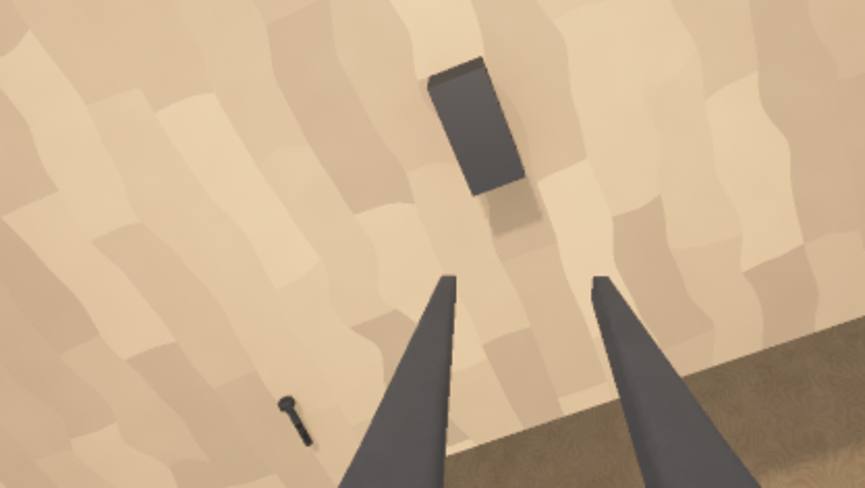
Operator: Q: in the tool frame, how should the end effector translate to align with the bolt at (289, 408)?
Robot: left 10.0 cm and down 13.5 cm
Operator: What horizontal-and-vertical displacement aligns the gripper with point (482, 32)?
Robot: left 0.9 cm and up 3.4 cm
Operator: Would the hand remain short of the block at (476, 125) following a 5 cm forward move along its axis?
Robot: yes
